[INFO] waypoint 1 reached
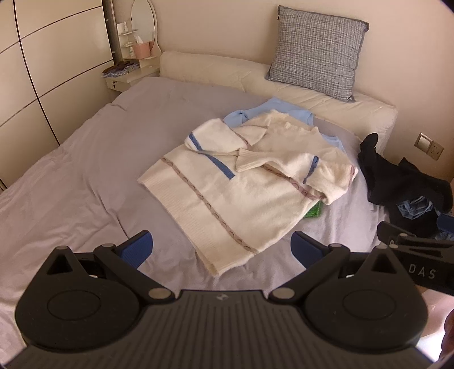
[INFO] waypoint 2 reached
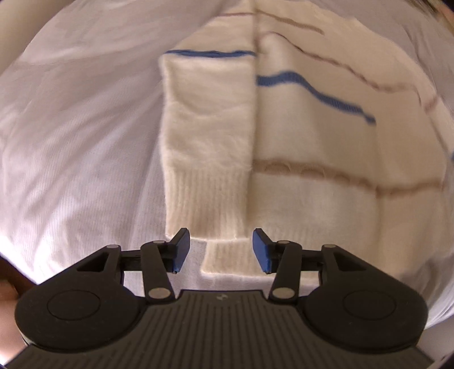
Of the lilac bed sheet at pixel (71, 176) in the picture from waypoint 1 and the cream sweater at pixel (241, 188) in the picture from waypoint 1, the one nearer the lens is the cream sweater.
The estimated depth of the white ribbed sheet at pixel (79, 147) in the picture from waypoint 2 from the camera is 22.8 cm.
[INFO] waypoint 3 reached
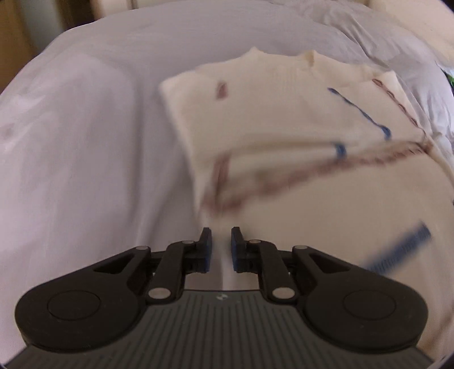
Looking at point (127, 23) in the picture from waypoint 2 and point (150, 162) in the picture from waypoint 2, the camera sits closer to point (150, 162) in the picture from waypoint 2.
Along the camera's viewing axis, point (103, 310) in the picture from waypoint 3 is 4.6 cm out.
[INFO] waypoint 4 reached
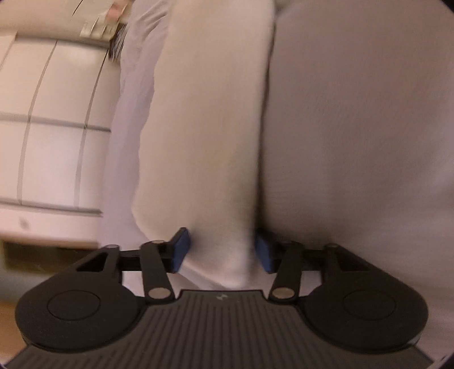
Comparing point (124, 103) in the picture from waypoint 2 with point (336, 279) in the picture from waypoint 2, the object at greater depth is point (124, 103) in the picture from waypoint 2.
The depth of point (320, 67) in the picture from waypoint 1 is 71.4 cm.
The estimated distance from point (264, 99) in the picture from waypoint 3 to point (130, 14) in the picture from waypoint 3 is 77.4 cm.
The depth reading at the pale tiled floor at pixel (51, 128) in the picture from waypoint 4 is 135.8 cm.
